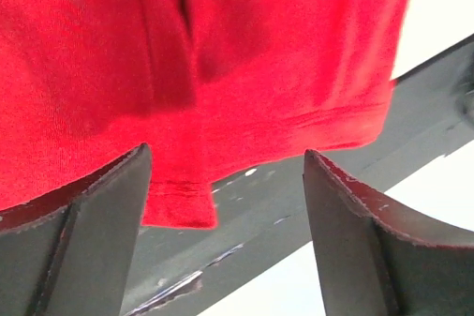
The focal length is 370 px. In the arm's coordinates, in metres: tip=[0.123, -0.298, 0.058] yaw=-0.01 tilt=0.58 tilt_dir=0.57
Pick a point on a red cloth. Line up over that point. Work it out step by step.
Red cloth: pixel (214, 24)
Going straight down, the gripper lands at: (197, 118)
Error right in the image ≈ 0.014 m
Error up in the image ≈ 0.040 m
Image right, in the arm's axes = (cos(yaw), sin(yaw)) = (cos(-0.01), sin(-0.01)) = (1.000, -0.010)
Image up, in the arm's axes = (-sin(yaw), cos(yaw)) = (0.010, 1.000)
Move = error right × image right + error up × image up = 0.014 × (1.000, -0.010) + 0.040 × (0.010, 1.000) = (0.014, 0.040) m
New position = tip + move = (0.123, -0.298) + (0.014, 0.040) = (0.137, -0.258) m
Distance to move = √(0.014² + 0.040²) = 0.042 m
Lined up already (within 0.02 m)? 0.042 ≥ 0.02, so no
